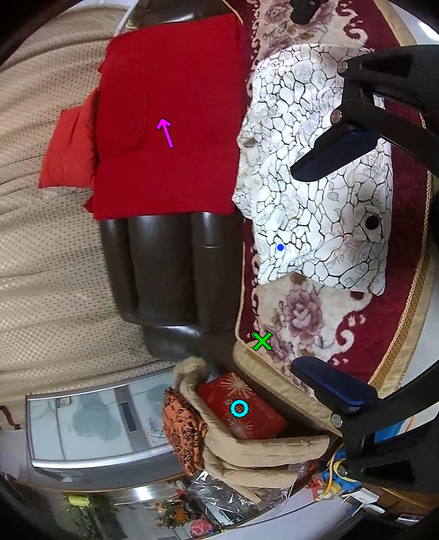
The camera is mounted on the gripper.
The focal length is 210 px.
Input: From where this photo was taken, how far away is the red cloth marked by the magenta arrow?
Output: 50.0 centimeters
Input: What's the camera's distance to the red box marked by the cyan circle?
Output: 52.7 centimeters
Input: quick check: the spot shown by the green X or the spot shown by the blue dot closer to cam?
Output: The spot shown by the blue dot
